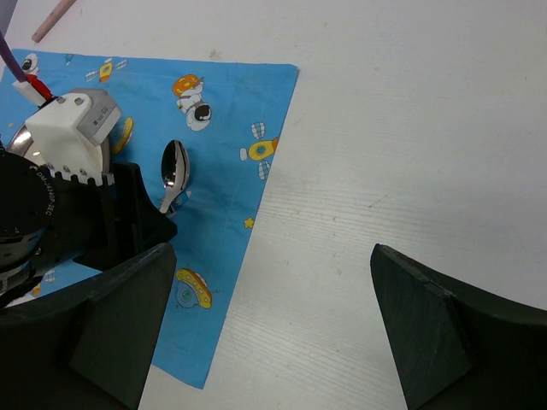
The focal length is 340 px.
(1) Depth estimate for the bare white dinner table @ (410, 128), please. Measure in centimetres. Answer in JSON.
Solution: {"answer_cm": 31.5}
(2) Estimate depth: point (338, 197). Measure in centimetres. Answer in JSON.
Solution: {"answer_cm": 32.6}
(3) From the camera, how far is point (323, 307), in centimetres? Answer in JSON.
Solution: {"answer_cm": 31.1}
(4) What's the camera-distance offset of point (172, 312) beyond point (21, 236), in centimetres? Answer in JSON.
Solution: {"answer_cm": 19.6}
(5) How far is the bare white dinner table @ (410, 128) from point (277, 114), in centimetres? Answer in JSON.
Solution: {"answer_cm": 13.8}
(6) In three-dimensional space, how far apart are point (21, 236) and point (306, 214), in centimetres? Answer in JSON.
Solution: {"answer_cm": 23.1}
